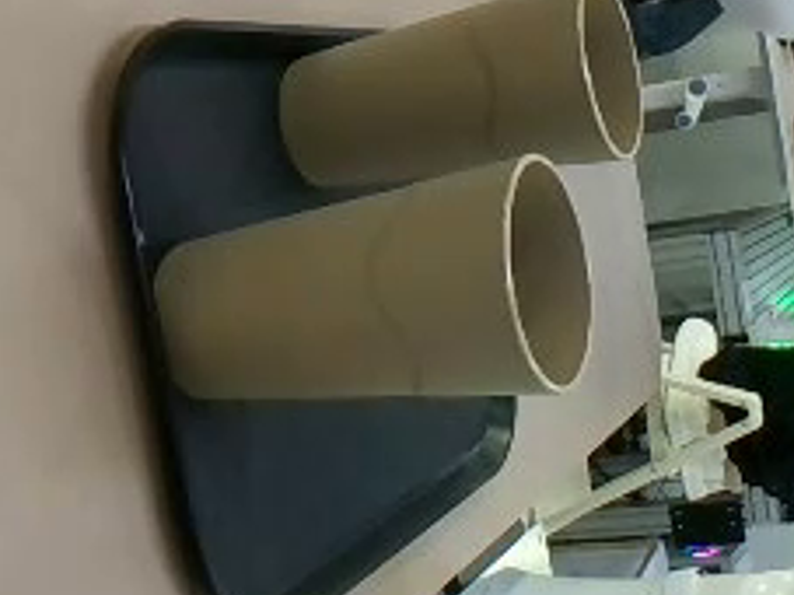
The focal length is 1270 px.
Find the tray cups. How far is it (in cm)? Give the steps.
Position in the image: (452, 96)
Edge pixels: (281, 113), (637, 62)
Size in pixels = √((637 − 281)² + (113 − 62)²) = 360 px
Real size ≈ 16.5 cm
Depth = focal length × real size ÷ size in pixels = 1270 × 16.5 ÷ 360 = 58.2 cm
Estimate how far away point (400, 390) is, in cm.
45.0
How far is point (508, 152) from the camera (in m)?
0.54
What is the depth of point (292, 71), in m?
0.57
